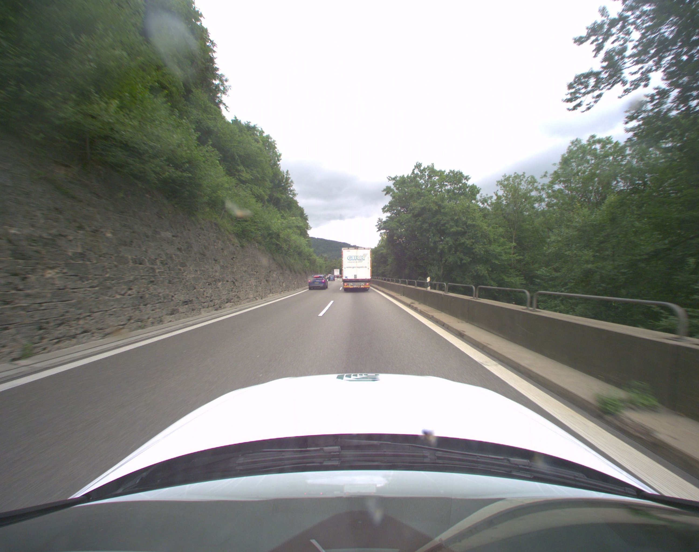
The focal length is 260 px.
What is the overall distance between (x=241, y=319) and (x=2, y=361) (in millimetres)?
5434

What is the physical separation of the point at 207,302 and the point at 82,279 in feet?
15.8

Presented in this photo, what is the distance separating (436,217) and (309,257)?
23.5m

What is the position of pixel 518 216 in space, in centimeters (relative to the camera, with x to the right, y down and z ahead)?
(2058, -722, 3285)

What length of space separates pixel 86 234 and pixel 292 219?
16637 mm

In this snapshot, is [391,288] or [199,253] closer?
[199,253]

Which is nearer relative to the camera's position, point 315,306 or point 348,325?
point 348,325

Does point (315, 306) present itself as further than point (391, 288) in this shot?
No

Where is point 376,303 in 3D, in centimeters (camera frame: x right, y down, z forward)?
(117, 154, 1416)

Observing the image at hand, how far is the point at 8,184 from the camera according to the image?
202 inches

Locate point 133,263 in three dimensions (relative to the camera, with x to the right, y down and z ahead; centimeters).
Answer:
(-644, -33, 763)

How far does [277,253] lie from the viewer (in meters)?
23.4

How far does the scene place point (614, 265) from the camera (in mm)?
10996

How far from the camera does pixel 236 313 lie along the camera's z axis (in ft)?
35.8

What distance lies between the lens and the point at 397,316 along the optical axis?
9.63 metres

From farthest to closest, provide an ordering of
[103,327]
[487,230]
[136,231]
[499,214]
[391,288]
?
[499,214], [487,230], [391,288], [136,231], [103,327]

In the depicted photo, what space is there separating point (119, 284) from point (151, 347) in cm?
248

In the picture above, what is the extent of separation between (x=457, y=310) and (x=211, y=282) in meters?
10.1

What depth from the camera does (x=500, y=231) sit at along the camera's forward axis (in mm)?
28139

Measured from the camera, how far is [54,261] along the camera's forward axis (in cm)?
559

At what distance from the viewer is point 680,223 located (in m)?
9.71

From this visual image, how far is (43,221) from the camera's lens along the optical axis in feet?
18.3

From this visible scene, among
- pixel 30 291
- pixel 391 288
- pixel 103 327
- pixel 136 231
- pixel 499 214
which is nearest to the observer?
pixel 30 291
